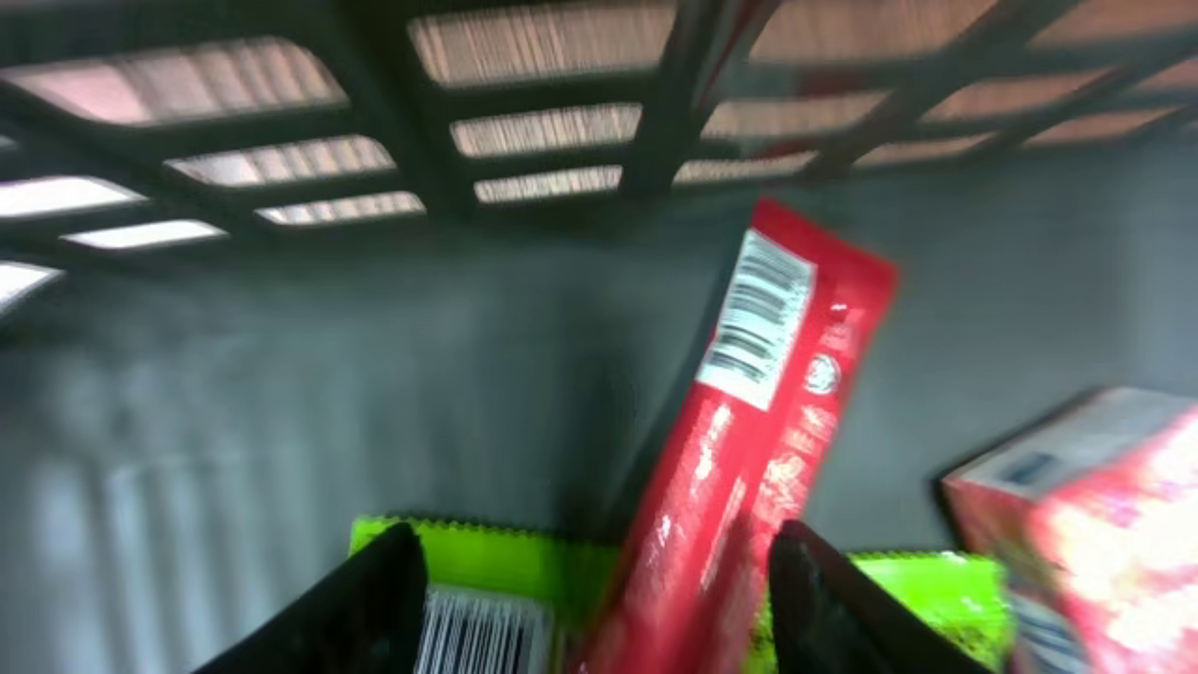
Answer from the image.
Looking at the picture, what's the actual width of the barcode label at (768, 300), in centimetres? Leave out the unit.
1.5
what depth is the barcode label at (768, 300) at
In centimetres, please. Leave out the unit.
12.1
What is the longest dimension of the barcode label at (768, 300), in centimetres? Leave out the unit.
3.1
